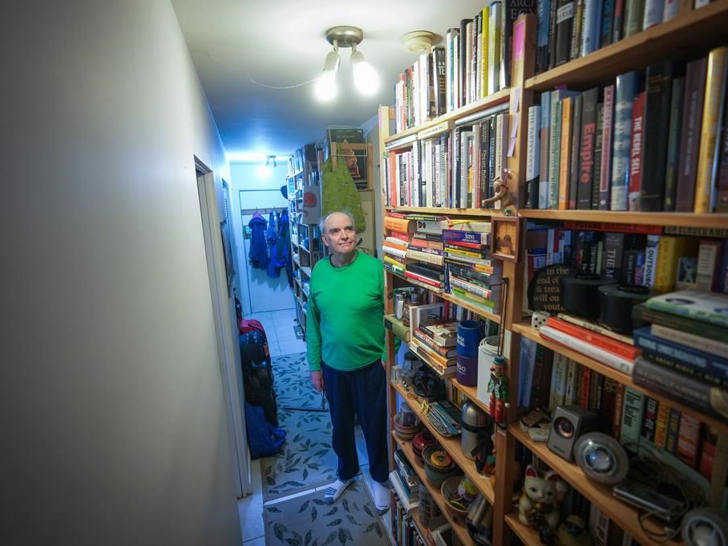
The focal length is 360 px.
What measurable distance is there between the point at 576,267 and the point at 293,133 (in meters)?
3.28

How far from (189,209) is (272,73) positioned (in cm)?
105

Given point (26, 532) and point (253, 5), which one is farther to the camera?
point (253, 5)

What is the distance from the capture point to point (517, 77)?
92cm

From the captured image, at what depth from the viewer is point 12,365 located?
0.36m

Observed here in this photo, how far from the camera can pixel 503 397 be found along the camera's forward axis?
104 centimetres

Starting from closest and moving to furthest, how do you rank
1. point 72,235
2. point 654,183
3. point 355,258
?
point 72,235, point 654,183, point 355,258

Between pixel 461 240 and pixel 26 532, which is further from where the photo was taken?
pixel 461 240

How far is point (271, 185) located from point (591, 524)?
6.23m

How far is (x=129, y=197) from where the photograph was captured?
70 cm

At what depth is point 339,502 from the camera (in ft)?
7.73

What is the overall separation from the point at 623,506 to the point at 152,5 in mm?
1708

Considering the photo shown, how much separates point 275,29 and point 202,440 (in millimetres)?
1592

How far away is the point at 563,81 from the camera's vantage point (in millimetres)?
860

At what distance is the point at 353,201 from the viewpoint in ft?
9.62

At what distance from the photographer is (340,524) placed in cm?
220

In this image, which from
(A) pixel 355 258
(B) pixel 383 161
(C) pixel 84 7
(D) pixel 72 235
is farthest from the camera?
(A) pixel 355 258

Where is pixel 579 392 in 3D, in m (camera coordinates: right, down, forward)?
(0.61, 0.33, 0.99)

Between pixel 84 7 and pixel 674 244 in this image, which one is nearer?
pixel 84 7

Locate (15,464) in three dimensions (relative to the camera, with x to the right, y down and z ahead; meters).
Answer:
(-0.35, 0.19, 0.36)

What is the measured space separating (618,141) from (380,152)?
115cm

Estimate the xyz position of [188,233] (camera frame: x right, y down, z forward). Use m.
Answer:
(-0.63, -0.14, 1.29)

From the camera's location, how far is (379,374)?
2.23 metres
